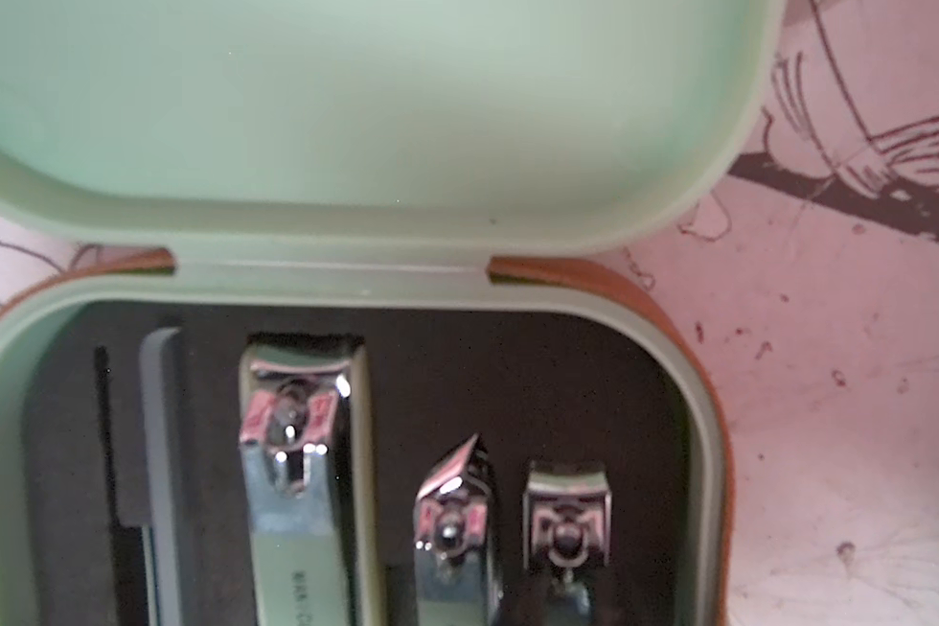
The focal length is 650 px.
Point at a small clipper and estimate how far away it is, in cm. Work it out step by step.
Position in the image: (296, 382)
Endpoints: (254, 586), (353, 583)
Span in the image = √((353 − 254)² + (586 − 583)²) = 99 px
Real span ≈ 1.5 cm
Distance = focal length × real span / span in the image = 650 × 1.5 / 99 = 9.8 cm
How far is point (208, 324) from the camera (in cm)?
9.1
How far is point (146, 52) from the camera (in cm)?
7.3
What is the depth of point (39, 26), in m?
0.072
